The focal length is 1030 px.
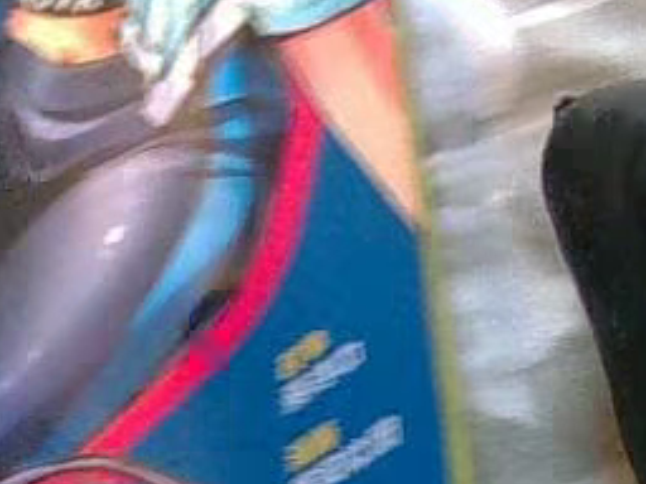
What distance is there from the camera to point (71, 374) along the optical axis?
12.5 centimetres

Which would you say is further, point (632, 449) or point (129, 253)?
point (129, 253)

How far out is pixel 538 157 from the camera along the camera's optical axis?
0.399 feet

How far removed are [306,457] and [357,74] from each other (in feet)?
0.151

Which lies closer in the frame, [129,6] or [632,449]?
[632,449]

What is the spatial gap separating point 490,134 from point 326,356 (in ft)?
0.110

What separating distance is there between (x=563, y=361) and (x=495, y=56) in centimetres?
3.8

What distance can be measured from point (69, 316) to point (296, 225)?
3.2 cm

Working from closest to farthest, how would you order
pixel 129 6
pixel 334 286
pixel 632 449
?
1. pixel 632 449
2. pixel 334 286
3. pixel 129 6

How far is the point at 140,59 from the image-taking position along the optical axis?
135 mm

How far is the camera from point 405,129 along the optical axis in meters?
0.119

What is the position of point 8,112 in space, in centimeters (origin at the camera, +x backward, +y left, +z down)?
(-13.9, 4.4, -1.8)

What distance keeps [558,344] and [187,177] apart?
0.162 ft

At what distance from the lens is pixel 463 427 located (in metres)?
0.115

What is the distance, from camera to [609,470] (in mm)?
112

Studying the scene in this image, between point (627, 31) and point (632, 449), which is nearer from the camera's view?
point (632, 449)

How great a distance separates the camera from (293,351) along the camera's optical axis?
0.380 feet

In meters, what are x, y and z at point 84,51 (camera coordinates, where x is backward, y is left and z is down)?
(-0.138, 0.033, -0.026)

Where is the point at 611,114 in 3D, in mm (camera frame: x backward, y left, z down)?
(-91, -25, -11)

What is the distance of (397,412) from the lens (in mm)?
109

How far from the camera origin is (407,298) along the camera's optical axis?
0.369ft

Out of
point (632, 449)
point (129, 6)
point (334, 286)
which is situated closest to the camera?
point (632, 449)
